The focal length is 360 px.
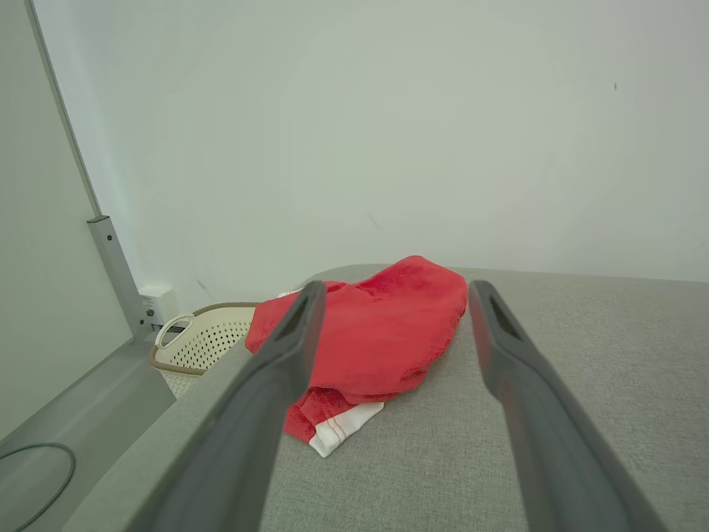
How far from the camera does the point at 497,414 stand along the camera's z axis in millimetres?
251

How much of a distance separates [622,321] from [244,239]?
2.242 ft

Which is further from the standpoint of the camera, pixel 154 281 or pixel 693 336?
pixel 154 281

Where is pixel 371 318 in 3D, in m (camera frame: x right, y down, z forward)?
(0.014, 0.042, 0.295)

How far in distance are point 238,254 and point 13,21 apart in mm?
539

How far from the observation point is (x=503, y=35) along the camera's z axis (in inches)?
19.60

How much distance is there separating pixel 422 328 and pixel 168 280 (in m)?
0.806

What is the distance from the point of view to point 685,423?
216 millimetres

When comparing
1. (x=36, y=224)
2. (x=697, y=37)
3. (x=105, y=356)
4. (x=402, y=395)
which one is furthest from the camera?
(x=105, y=356)

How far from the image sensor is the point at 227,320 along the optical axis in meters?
0.855

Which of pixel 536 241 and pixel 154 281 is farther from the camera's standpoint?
pixel 154 281

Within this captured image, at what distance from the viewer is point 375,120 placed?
23.88 inches

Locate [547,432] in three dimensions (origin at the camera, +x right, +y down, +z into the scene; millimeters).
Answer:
(34, 29, 61)

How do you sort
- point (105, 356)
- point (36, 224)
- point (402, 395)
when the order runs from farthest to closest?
point (105, 356) → point (36, 224) → point (402, 395)

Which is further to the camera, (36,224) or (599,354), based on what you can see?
(36,224)

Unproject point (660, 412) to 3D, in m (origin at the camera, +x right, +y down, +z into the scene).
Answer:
(0.210, 0.102, 0.227)

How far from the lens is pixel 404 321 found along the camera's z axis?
0.286m

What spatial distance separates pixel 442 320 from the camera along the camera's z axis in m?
0.284

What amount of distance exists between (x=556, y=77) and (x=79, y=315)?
3.234 ft

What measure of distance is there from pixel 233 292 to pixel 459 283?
0.643 meters

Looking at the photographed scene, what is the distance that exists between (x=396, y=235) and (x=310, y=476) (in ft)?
1.592

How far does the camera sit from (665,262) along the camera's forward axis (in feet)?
1.748

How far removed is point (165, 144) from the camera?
0.767 metres
